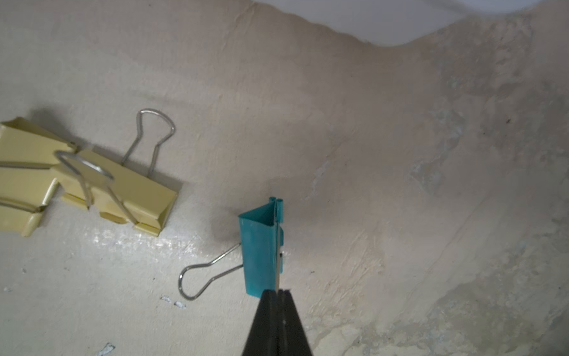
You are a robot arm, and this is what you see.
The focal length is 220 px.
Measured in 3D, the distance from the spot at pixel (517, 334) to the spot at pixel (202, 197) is 30.0 centimetres.
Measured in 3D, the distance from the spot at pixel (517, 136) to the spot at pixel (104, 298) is 30.5 centimetres.
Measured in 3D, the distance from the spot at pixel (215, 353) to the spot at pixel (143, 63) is 17.6 centimetres.
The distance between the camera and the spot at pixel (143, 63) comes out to 11.3 centimetres.
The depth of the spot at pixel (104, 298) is 12.6 centimetres.
